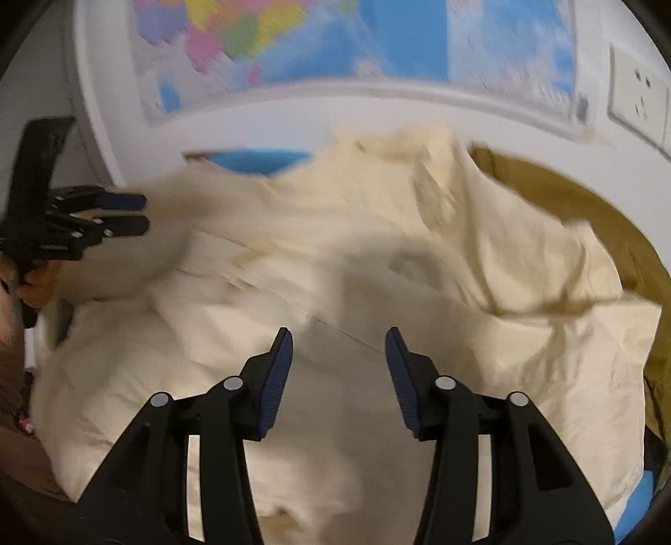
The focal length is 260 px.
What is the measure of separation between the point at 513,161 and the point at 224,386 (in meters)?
0.272

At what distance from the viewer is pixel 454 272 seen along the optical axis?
19.3 centimetres

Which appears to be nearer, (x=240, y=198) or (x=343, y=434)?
(x=343, y=434)

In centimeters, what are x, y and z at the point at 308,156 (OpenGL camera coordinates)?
(-4.0, 17.3, -34.8)

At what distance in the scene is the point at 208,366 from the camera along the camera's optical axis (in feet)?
0.505

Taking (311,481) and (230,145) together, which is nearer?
(311,481)

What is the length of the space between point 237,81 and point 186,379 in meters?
0.424

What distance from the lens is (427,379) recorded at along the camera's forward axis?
8.0 centimetres

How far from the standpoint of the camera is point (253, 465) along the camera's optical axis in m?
0.114

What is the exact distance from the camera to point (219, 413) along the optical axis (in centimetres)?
6.1

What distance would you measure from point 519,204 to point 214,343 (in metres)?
0.249

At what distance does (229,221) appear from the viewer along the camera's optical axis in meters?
0.249

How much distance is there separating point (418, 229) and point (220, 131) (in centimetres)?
42.1

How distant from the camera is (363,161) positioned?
0.914 ft

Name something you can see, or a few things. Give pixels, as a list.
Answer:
- olive garment [587,210]
- shirt [336,260]

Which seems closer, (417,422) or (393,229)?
(417,422)

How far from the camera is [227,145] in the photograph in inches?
16.79

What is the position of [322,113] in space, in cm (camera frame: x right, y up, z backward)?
(-1.9, 21.9, -30.0)
